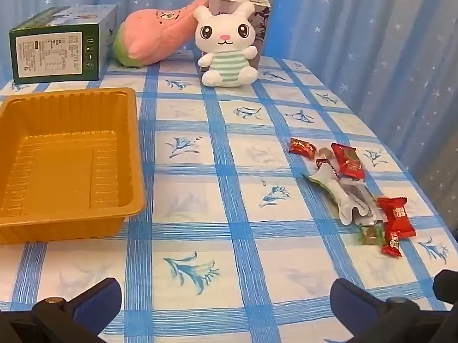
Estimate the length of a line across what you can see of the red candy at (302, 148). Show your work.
Real span ~ 4.6 cm
Edge pixels: (289, 144), (315, 152)
Apparent span = sqrt((315 - 289)**2 + (152 - 144)**2) = 27 px
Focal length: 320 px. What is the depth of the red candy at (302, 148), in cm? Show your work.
Distance from the camera = focal length * real span / apparent span = 320 * 4.6 / 27 = 54.5 cm
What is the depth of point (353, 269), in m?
0.361
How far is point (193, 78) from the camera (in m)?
0.663
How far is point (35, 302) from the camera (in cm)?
26.7
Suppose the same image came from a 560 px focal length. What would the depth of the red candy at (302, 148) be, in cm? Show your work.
Distance from the camera = focal length * real span / apparent span = 560 * 4.6 / 27 = 95.4 cm
